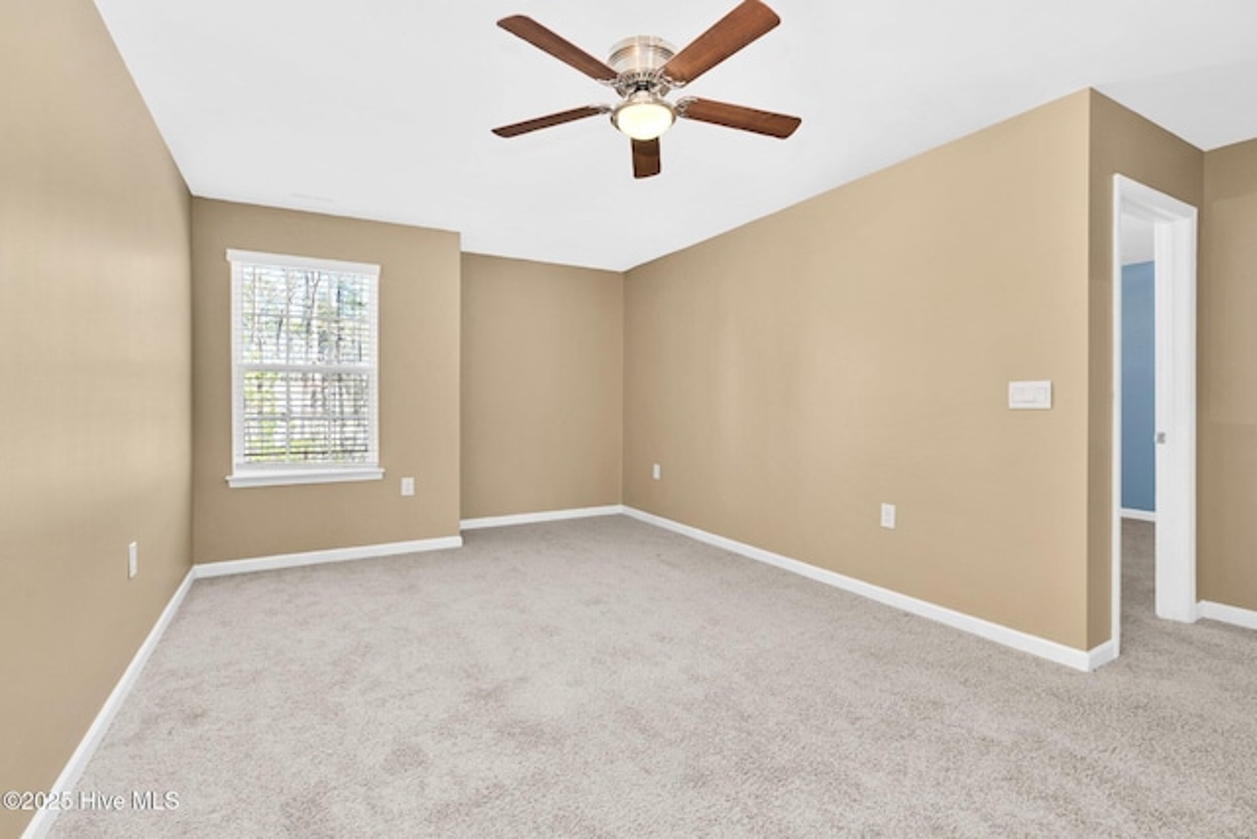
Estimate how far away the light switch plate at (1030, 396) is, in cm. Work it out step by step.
Endpoints: (1008, 394), (1052, 394)
True size ≈ 19.6 cm
Size in pixels = 1052 - 1008 = 44 px
Focal length ≈ 610 px
Depth = focal length × true size / size in pixels = 610 × 19.6 / 44 = 271.7 cm
